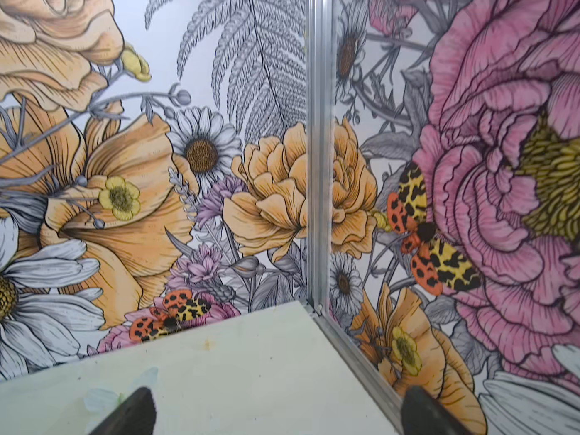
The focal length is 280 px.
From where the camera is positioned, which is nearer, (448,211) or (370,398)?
(448,211)

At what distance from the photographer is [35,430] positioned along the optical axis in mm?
337

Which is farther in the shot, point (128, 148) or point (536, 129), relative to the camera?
point (128, 148)

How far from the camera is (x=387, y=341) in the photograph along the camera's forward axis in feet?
1.46

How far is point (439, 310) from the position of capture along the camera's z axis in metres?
0.34

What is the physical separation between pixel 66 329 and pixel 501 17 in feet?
2.24

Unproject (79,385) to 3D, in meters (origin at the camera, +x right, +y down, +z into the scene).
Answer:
(-0.329, 0.245, 0.401)

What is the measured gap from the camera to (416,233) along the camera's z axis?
1.194 feet

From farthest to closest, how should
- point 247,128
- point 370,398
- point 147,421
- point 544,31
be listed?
point 247,128, point 370,398, point 544,31, point 147,421

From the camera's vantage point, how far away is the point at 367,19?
1.316 feet

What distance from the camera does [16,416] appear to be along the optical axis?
0.35m

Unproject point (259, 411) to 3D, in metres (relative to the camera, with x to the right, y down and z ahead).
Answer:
(-0.043, 0.249, 0.362)

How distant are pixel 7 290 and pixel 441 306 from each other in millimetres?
624

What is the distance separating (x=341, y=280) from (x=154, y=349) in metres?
0.37

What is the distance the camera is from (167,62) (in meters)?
0.42

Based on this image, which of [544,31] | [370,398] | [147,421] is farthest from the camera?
[370,398]

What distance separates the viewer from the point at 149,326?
50.9 centimetres

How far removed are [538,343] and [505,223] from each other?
102 millimetres

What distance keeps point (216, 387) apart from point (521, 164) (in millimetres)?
439

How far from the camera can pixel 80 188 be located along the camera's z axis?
0.41 meters

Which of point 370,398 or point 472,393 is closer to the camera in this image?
point 472,393

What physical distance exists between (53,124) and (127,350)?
0.35m

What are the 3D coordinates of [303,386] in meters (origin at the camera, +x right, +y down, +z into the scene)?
(0.019, 0.235, 0.396)
